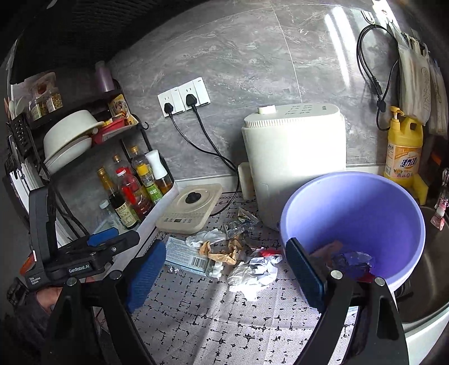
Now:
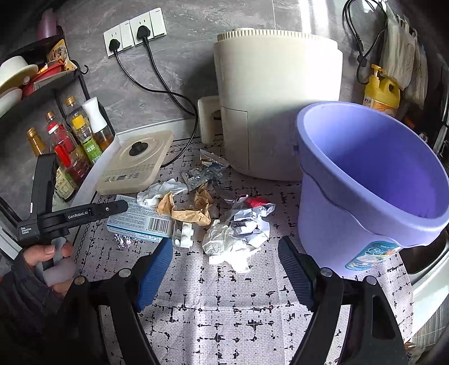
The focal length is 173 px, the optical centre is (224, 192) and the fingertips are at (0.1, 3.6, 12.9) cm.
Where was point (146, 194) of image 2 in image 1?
[193, 238]
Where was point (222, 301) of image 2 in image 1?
[232, 317]
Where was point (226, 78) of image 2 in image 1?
[252, 158]
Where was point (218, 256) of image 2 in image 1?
[235, 286]
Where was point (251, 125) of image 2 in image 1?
[271, 194]
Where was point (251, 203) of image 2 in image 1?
[263, 253]
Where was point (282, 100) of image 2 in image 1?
[292, 176]
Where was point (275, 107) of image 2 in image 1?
[287, 181]
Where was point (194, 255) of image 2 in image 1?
[221, 284]
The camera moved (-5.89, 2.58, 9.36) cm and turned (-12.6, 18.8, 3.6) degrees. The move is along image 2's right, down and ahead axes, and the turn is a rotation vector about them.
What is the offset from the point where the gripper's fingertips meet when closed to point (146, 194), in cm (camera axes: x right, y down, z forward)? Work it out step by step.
Match in image 1: (193, 238)
Lens distortion: too large to triangulate
Depth ≈ 25.1 cm
Right of the camera ≈ -12.3 cm
Down from the camera ≈ 0.2 cm
From the fingertips = (right, down, depth) − fingertips = (-12.3, 0.2, 25.1) − (0.1, 3.6, 12.9) = (-12.4, -3.4, 12.2) cm
Between the fingers? no
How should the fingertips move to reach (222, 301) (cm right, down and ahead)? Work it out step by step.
Match in image 1: (232, 317)
Lens distortion: too large to triangulate
Depth ≈ 18.4 cm
Right of the camera ≈ -0.2 cm
Down from the camera ≈ 13.6 cm
From the fingertips = (right, down, depth) − fingertips = (-0.2, 13.6, 18.4) − (0.1, 3.6, 12.9) = (-0.3, 10.0, 5.5) cm
Between the fingers? no
